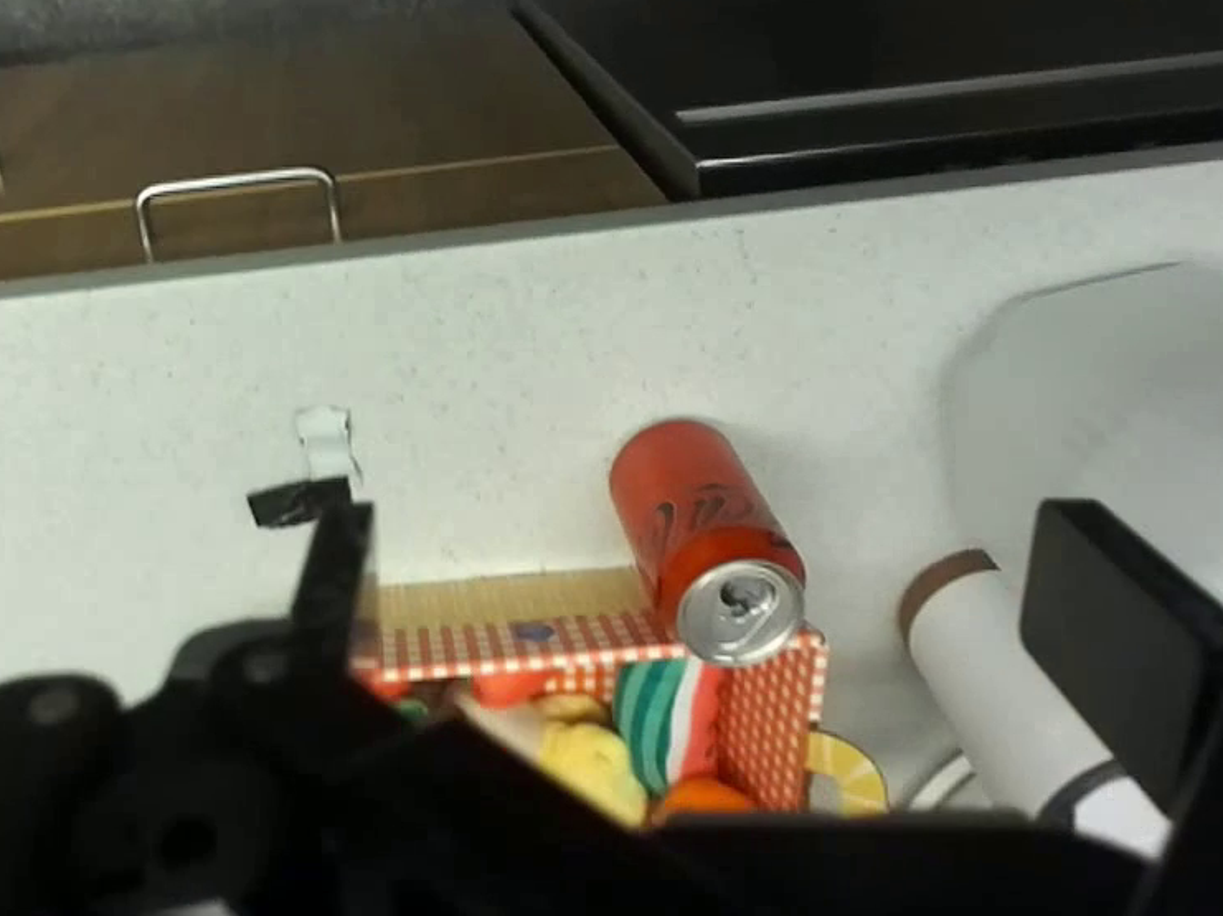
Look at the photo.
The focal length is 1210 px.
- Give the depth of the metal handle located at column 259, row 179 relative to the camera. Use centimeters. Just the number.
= 67.8
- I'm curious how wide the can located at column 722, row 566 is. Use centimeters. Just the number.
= 6.1
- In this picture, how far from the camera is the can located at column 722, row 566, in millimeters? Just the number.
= 499
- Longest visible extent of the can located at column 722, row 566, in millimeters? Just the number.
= 126
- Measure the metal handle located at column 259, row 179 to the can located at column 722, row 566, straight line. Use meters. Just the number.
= 0.342
